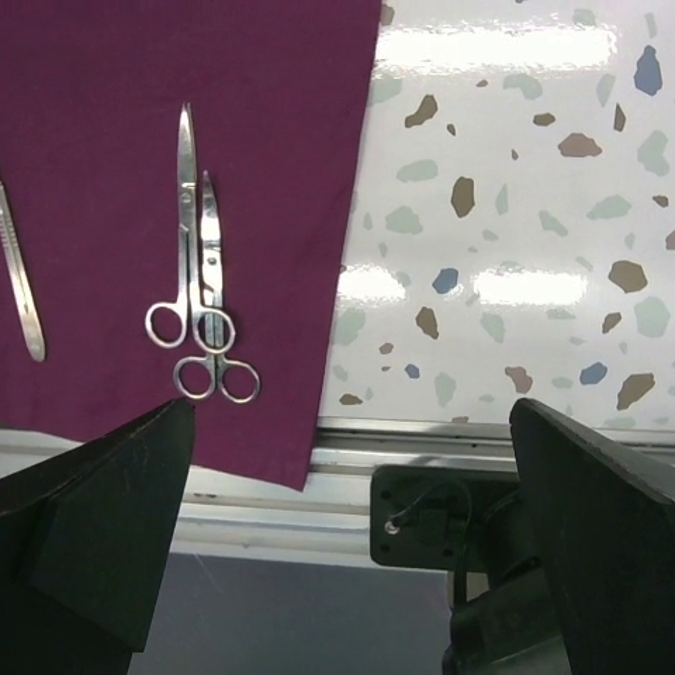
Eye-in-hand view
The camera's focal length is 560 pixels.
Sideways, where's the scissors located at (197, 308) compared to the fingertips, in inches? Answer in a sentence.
The side offset from the fingertips to the scissors located at (197, 308) works out to 3.6 in left.

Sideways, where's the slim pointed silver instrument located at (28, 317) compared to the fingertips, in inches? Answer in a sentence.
The side offset from the fingertips to the slim pointed silver instrument located at (28, 317) works out to 7.9 in left.

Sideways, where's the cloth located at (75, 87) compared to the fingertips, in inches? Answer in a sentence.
The side offset from the fingertips to the cloth located at (75, 87) works out to 5.9 in left.

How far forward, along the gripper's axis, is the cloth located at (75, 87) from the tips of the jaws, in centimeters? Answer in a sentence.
Along the gripper's pointing direction, the cloth located at (75, 87) lies ahead of the fingertips by 21.0 cm.

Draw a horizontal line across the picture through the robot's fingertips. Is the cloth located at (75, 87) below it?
No.

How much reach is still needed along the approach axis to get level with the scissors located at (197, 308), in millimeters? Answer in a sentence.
The scissors located at (197, 308) lies ahead of the gripper tips, along the gripper axis, by 141 mm.

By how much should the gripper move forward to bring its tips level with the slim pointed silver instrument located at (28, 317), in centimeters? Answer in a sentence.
The approach depth from the fingertips to the slim pointed silver instrument located at (28, 317) is about 14.7 cm.

